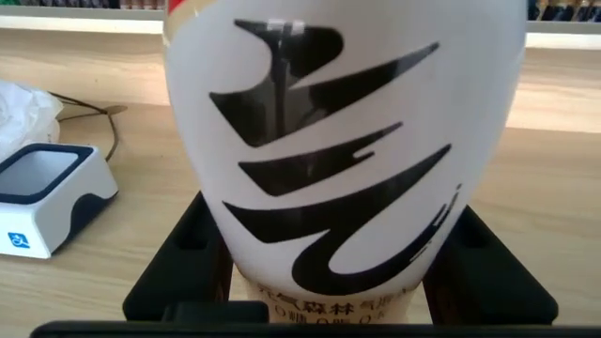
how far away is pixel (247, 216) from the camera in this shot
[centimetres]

Around 6.8 centimetres.

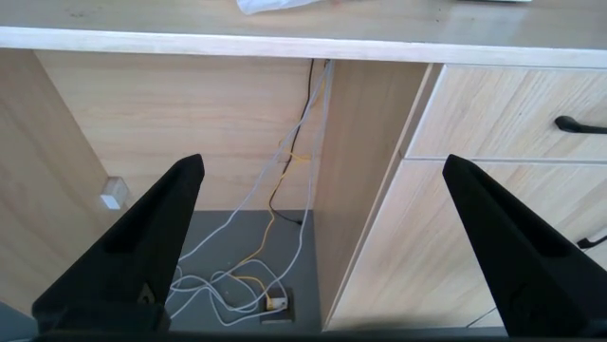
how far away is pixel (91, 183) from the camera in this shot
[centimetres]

Around 99.0 centimetres.

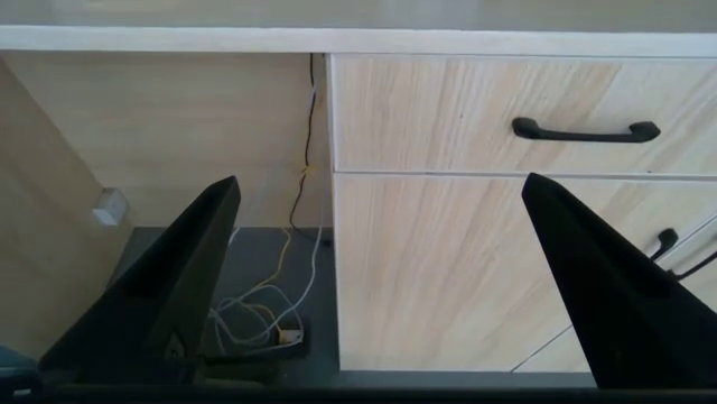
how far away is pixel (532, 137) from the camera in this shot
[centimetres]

Around 34.1 centimetres.

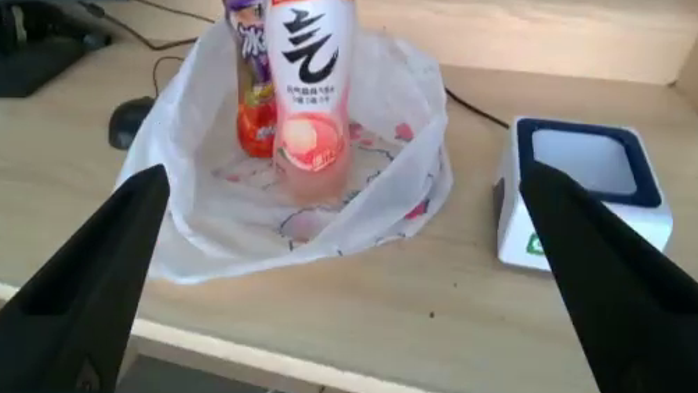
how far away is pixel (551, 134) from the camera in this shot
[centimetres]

Around 36.7 centimetres.

